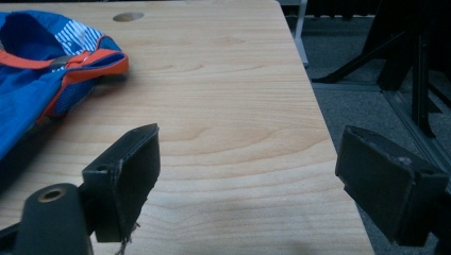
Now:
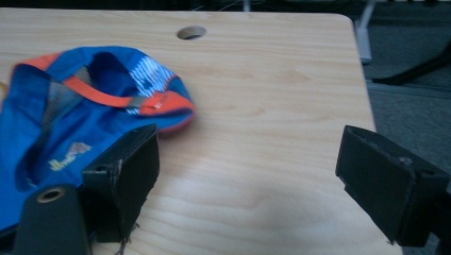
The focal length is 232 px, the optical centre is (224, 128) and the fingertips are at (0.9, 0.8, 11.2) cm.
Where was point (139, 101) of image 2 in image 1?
[64, 59]
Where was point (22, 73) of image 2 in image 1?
out of view
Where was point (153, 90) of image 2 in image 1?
[82, 51]
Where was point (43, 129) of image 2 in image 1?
out of view
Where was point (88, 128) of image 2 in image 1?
[3, 89]
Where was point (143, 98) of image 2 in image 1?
[69, 56]
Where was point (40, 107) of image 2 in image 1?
out of view
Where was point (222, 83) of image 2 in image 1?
[161, 50]
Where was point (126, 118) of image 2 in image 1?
[49, 77]
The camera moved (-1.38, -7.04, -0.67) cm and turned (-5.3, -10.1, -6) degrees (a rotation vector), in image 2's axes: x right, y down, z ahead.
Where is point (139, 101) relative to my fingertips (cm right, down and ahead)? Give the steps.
In image 1: (64, 59)
Lens distortion: small
With the camera's turn undone = (64, 59) rotated by (5.3, 10.1, 6) degrees = (122, 29)
Parallax in y = 29 − 101 = -72 px
Pixels from centre = 29 − 128 = -99 px
Depth = (focal length × move down − pixels from centre × move ahead) ÷ parallax = (232 × (-7.04) − (-99) × (-0.67)) ÷ (-72) = (-1633.28 − 66.33) ÷ (-72) = -1699.61 ÷ (-72) = 23.6 cm
Right of the camera = (x − centre x) × depth ÷ focal length = (139 − 224) × 23.6 ÷ 232 = -8.6 cm
Down from the camera = (y − centre y) × depth ÷ focal length = (101 − 128) × 23.6 ÷ 232 = -2.7 cm
Offset = (right, down, depth) − fingertips = (-8.6, -2.7, 23.6) − (0.9, 0.8, 11.2) = (-9.5, -3.5, 12.4) cm
Between the fingers? no
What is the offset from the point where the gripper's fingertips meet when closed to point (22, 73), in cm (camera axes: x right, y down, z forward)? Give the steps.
In image 1: out of view, so can't triangulate
Estimated depth ≈ 24.3 cm
Right of the camera ≈ -21.4 cm
Down from the camera ≈ -5.8 cm
Offset = (right, down, depth) − fingertips = (-21.4, -5.8, 24.3) − (0.9, 0.8, 11.2) = (-22.3, -6.6, 13.1) cm
Between the fingers? no
